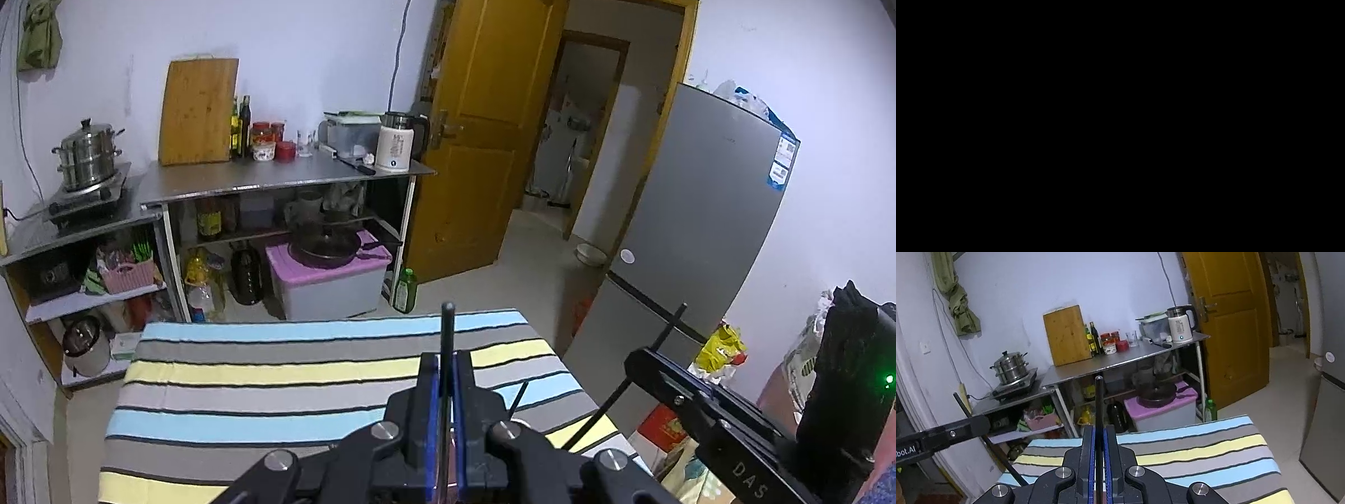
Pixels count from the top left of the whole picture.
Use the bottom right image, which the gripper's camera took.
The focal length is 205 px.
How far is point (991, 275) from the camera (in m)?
1.42
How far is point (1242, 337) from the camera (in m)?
1.37
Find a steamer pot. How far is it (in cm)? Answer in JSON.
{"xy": [1012, 366], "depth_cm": 135.7}
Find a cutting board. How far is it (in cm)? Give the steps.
Position in the image: (1066, 338)
Opposite edges: (1047, 340), (1085, 331)
Size in the image = sqrt((1085 - 1047)**2 + (340 - 331)**2) = 39 px
Physical size ~ 31.9 cm
Depth = focal length * physical size / size in the image = 205 * 31.9 / 39 = 167.7 cm
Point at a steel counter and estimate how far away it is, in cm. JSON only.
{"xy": [1115, 360], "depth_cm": 135.9}
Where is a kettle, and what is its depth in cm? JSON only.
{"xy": [1180, 323], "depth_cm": 120.8}
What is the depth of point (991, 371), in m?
1.65
